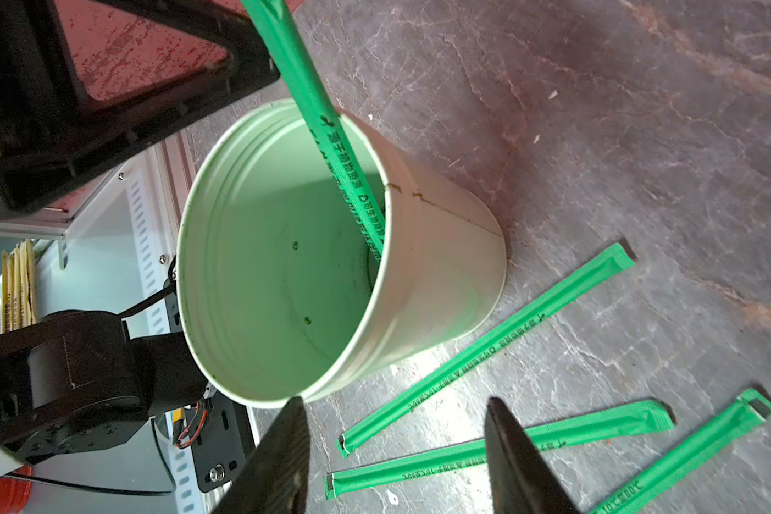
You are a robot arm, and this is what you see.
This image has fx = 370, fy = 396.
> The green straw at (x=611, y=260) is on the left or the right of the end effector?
Right.
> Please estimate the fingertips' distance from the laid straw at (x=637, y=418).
17.1 cm.
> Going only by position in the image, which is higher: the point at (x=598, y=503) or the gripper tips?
The gripper tips.
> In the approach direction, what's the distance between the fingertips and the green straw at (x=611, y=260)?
11.7 cm.
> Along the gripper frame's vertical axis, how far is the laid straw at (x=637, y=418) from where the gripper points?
Down: 9.2 cm.
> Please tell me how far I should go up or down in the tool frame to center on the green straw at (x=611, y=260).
Down: 3.1 cm.
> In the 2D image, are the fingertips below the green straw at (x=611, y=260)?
Yes.
